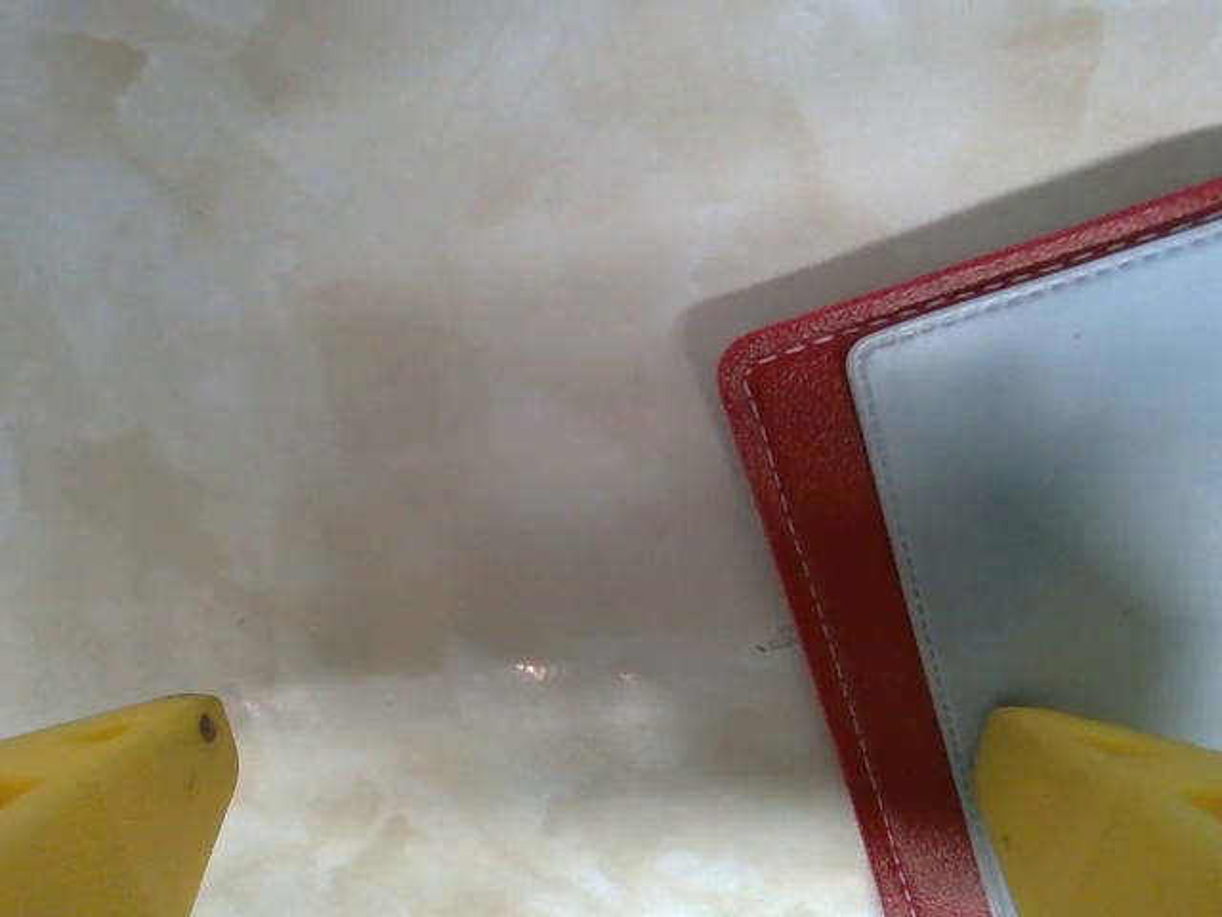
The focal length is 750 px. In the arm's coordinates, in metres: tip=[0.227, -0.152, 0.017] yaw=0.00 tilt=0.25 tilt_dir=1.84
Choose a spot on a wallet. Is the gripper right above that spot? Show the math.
Wallet: pixel (978, 444)
Spot straight below the gripper: (608, 705)
Error right in the picture ≈ 0.042 m
Error up in the picture ≈ 0.038 m
Picture right, in the arm's axes = (cos(yaw), sin(yaw)) = (cos(0.00), sin(0.00)) = (1.000, 0.000)
Picture up, in the arm's axes = (-sin(yaw), cos(yaw)) = (0.000, 1.000)
Move = error right × picture right + error up × picture up = 0.042 × (1.000, 0.000) + 0.038 × (0.000, 1.000) = (0.042, 0.038) m
New position = tip + move = (0.227, -0.152) + (0.042, 0.038) = (0.269, -0.114) m
Distance to move = √(0.042² + 0.038²) = 0.057 m
Lined up (within 0.02 m)? 0.057 ≥ 0.02, so no
